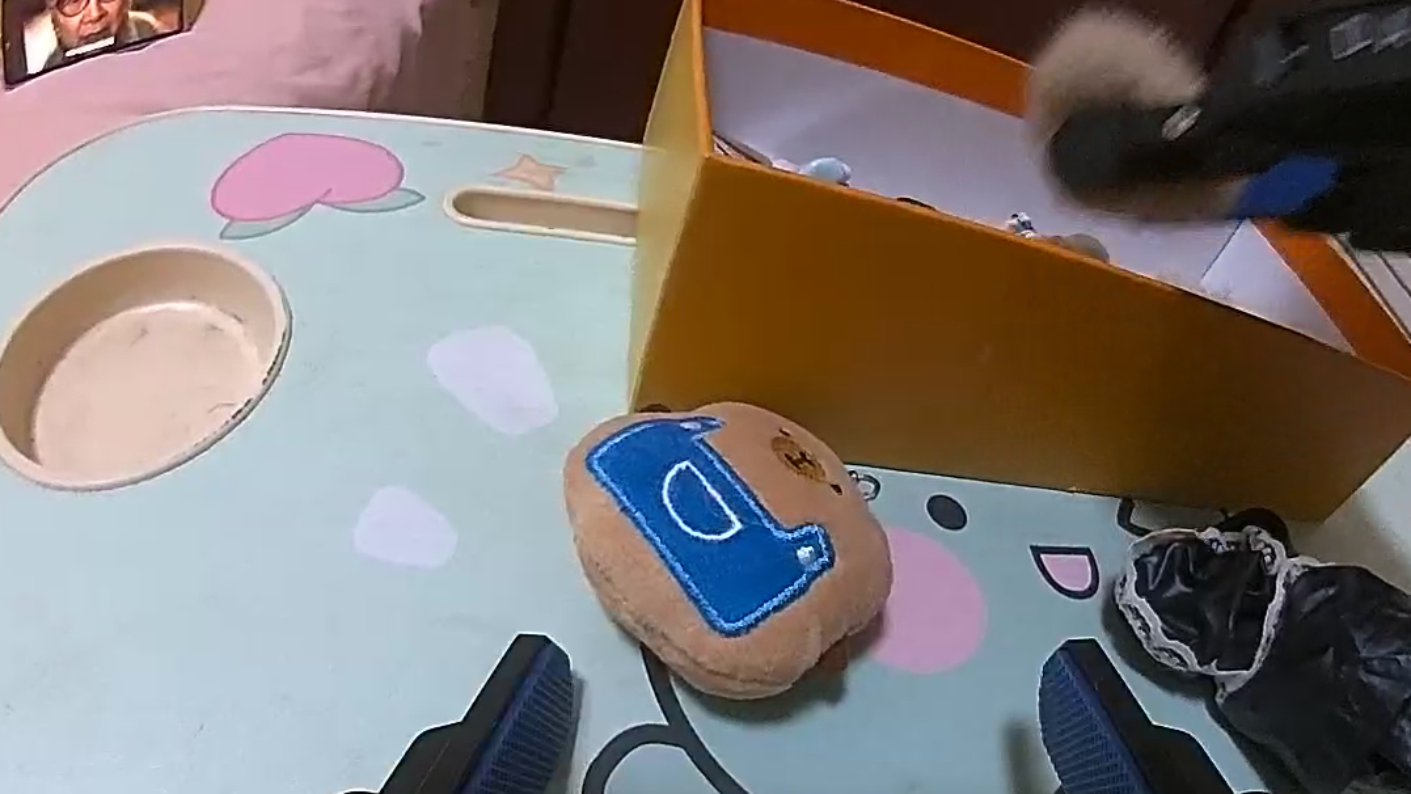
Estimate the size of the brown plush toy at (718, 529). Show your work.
True span ≈ 5.1 cm
Endpoints: (629, 417), (821, 658)
Span in pixels = √((821 − 629)² + (658 − 417)²) = 308 px
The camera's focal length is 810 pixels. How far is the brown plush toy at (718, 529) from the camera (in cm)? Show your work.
Distance from the camera = focal length × true span ÷ span in pixels = 810 × 5.1 ÷ 308 = 13.4 cm
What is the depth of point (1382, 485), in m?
0.281
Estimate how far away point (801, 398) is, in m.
0.164
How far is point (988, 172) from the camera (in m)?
0.264
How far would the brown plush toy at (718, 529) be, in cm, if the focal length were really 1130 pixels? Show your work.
Distance from the camera = focal length × true span ÷ span in pixels = 1130 × 5.1 ÷ 308 = 18.7 cm
